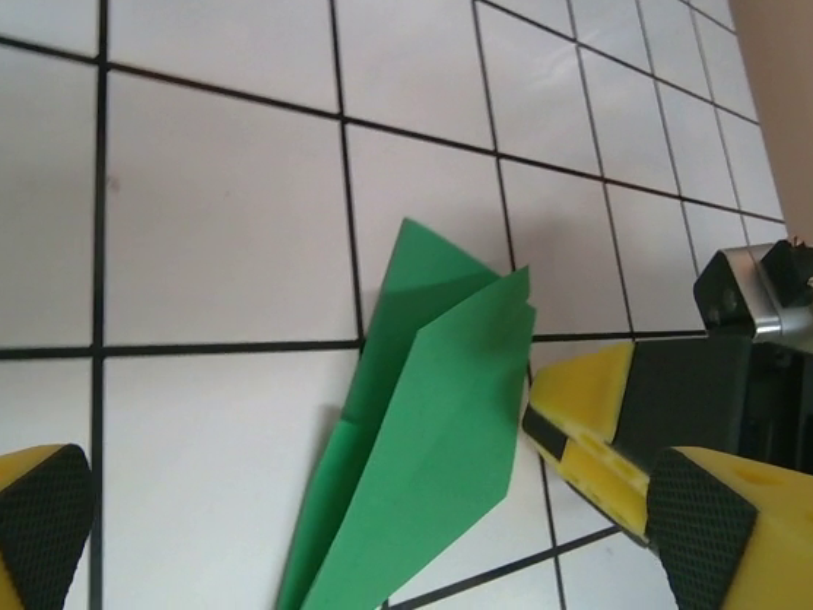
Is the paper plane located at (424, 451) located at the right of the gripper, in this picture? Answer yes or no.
Yes.
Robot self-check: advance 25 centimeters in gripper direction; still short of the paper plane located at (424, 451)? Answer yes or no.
No.
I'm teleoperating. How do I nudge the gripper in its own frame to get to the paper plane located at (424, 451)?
2.3 centimeters right, 10.2 centimeters down and 10.9 centimeters forward.
